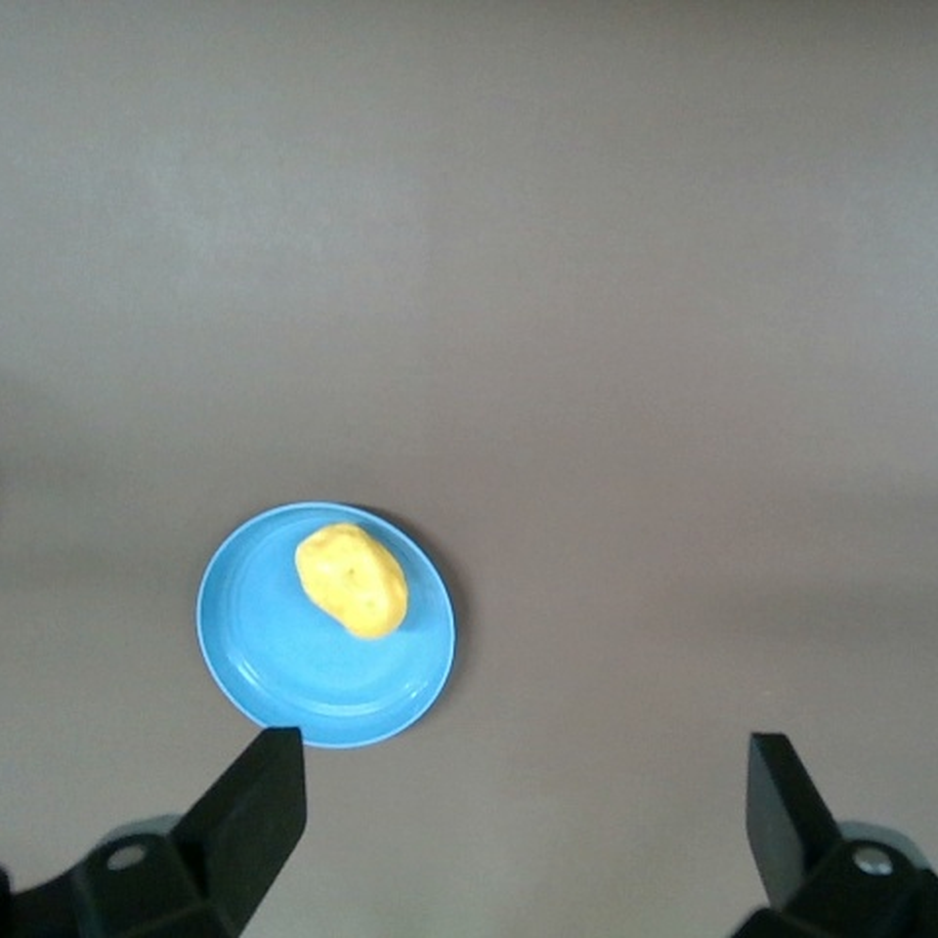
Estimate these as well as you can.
A card covers exactly one half of the image, right or left. Which half must it be if the plate at column 264, row 645 is hidden? Left
If you wanted to hide one of these under the other, which would go underneath, the potato or the plate at column 264, row 645? The potato
For someone behind the camera facing the same way, is the plate at column 264, row 645 on their left-hand side? Yes
